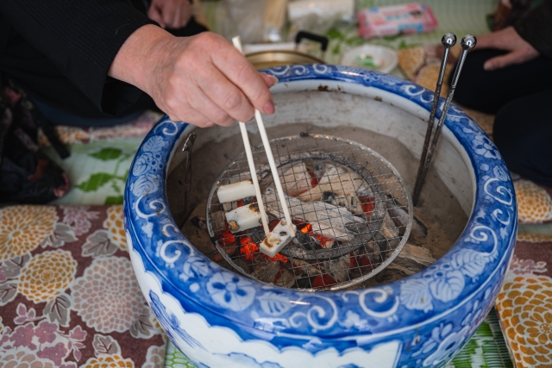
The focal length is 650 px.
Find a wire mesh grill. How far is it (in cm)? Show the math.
Position in the image: (322, 215)
Opposite edges: (208, 223), (411, 206)
Apparent size = sqrt((411 - 208)^2 + (223 - 206)^2) = 204 px
Physical size: about 25.0 cm
Depth = focal length * physical size / apparent size = 650 * 25.0 / 204 = 79.7 cm
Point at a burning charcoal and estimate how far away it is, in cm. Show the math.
Position in the image: (316, 215)
Opposite edges: (265, 197), (361, 221)
Apparent size = sqrt((361 - 265)^2 + (221 - 197)^2) = 99 px
Physical size: about 12.0 cm
Depth = focal length * physical size / apparent size = 650 * 12.0 / 99 = 78.8 cm
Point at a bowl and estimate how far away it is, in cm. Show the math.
Position in the image: (372, 58)
Opposite edges: (342, 57), (398, 59)
Apparent size = sqrt((398 - 342)^2 + (59 - 57)^2) = 56 px
Physical size: about 11.6 cm
Depth = focal length * physical size / apparent size = 650 * 11.6 / 56 = 134.6 cm
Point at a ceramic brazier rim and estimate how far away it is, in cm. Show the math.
Position in the image: (362, 302)
Opposite edges: (134, 240), (514, 233)
Apparent size = sqrt((514 - 134)^2 + (240 - 233)^2) = 380 px
Physical size: about 36.7 cm
Depth = focal length * physical size / apparent size = 650 * 36.7 / 380 = 62.8 cm
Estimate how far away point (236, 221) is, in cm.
76.7
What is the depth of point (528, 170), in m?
0.98
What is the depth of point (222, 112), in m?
0.64
